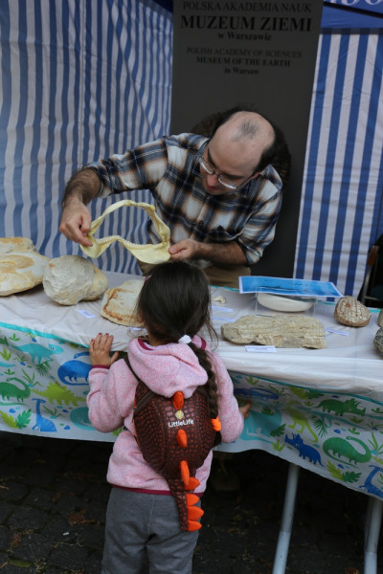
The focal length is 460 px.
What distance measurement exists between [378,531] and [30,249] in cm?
171

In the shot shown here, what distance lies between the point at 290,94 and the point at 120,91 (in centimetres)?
153

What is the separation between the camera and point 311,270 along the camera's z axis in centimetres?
401

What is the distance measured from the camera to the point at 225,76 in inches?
105

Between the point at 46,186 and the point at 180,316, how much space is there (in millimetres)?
2239

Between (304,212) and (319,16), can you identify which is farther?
(304,212)

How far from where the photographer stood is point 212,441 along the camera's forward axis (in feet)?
3.77

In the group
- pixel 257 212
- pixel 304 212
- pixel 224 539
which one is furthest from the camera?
pixel 304 212

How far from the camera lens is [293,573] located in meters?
1.69

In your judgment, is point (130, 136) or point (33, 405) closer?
point (33, 405)

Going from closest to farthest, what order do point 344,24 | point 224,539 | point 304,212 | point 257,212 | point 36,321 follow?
1. point 36,321
2. point 224,539
3. point 257,212
4. point 344,24
5. point 304,212

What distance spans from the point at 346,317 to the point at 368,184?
2.45 metres

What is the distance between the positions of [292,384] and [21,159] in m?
2.22

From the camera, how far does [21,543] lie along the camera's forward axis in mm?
1753

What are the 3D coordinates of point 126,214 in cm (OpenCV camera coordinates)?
(-57, -64, 407)

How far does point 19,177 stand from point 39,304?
1.42 meters

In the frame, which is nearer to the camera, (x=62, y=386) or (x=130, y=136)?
(x=62, y=386)

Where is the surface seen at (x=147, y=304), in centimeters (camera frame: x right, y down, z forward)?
(-10, 4, 111)

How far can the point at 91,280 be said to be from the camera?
170 centimetres

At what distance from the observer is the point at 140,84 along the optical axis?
3777mm

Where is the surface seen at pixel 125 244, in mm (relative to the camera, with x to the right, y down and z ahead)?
(-247, -161, 1740)

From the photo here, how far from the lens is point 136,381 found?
3.76 ft

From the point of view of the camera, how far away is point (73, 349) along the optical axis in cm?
149
